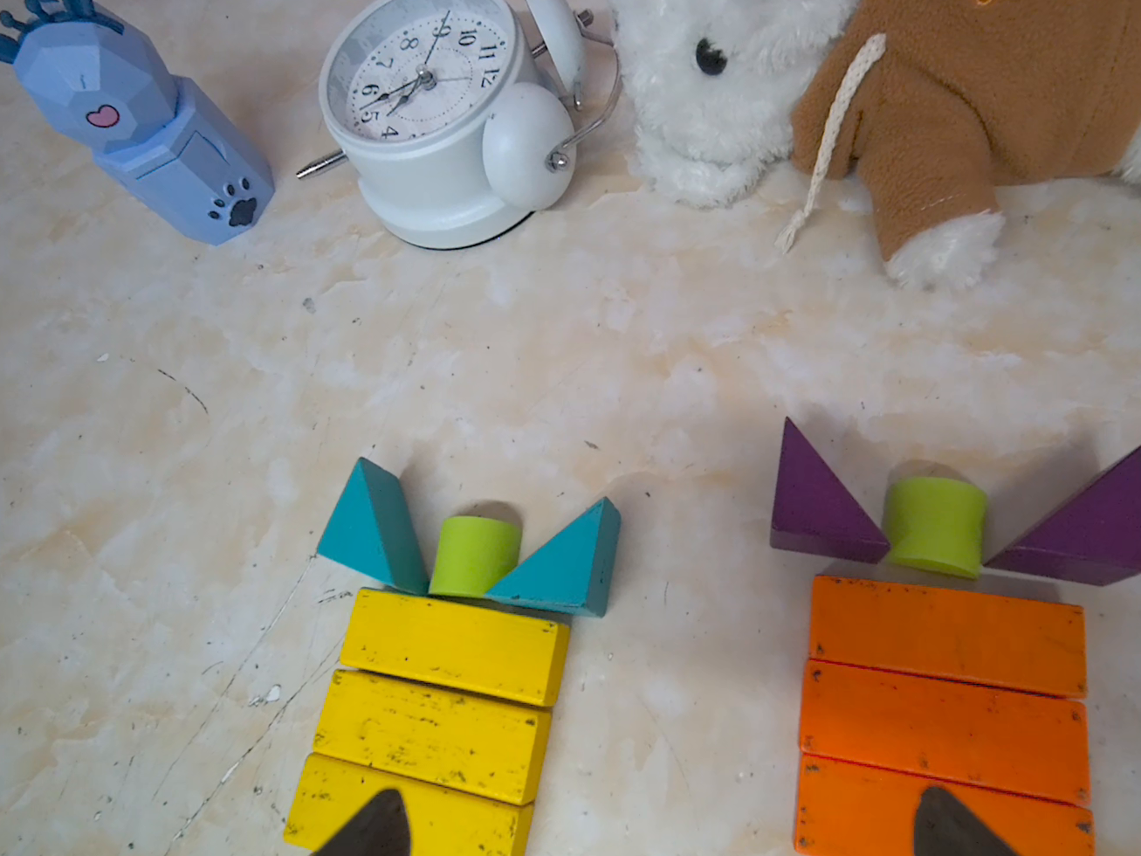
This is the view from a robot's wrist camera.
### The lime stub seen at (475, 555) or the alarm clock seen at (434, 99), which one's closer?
The lime stub.

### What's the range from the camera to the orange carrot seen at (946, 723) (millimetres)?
198 millimetres.

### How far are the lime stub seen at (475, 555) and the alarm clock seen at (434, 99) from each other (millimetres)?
205 millimetres.

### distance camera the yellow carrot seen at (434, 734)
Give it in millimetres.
224 millimetres.

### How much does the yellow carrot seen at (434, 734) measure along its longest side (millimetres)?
92 millimetres.

